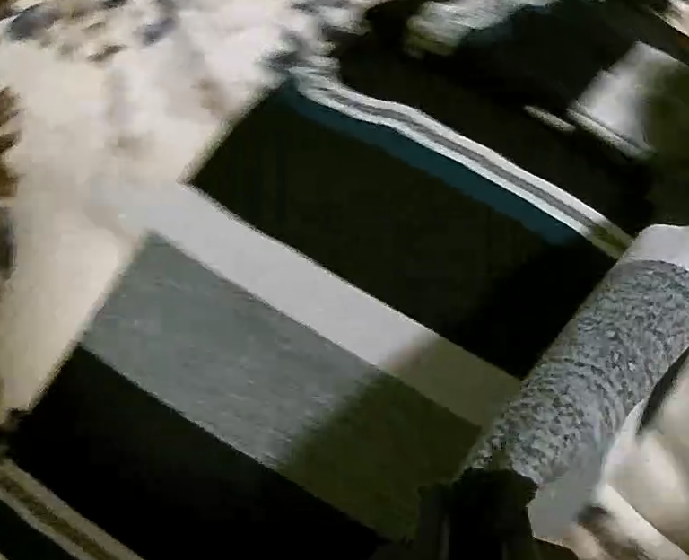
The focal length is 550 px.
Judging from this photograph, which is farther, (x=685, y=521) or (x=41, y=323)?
(x=41, y=323)

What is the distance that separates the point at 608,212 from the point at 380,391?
0.17 meters

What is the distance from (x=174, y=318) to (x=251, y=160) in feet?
0.32

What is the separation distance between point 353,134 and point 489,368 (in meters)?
0.15

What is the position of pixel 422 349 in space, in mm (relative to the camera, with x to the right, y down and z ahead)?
(38, 34, 264)

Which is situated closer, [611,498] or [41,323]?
[611,498]

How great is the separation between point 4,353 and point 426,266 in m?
0.25

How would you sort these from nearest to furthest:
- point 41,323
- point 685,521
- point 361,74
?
point 685,521
point 41,323
point 361,74

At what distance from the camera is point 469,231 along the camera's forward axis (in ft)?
0.94

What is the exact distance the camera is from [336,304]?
0.27m

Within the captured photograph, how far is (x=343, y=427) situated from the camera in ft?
0.83

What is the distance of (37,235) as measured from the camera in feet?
1.01

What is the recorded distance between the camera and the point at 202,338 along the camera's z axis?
10.74 inches

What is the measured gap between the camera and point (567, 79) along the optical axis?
34.4cm

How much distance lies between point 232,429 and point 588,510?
0.583ft

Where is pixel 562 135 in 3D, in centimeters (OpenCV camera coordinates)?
(13.4, -9.6, 32.2)

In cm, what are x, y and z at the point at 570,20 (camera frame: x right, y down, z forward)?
(16.8, -21.7, 38.2)

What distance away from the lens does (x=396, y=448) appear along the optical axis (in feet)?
0.81

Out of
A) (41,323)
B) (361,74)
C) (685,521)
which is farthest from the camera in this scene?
(361,74)

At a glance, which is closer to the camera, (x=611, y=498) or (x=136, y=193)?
(x=611, y=498)

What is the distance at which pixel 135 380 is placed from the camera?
266 mm

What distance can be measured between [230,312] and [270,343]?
0.03m

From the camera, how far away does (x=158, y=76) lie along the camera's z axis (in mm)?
336
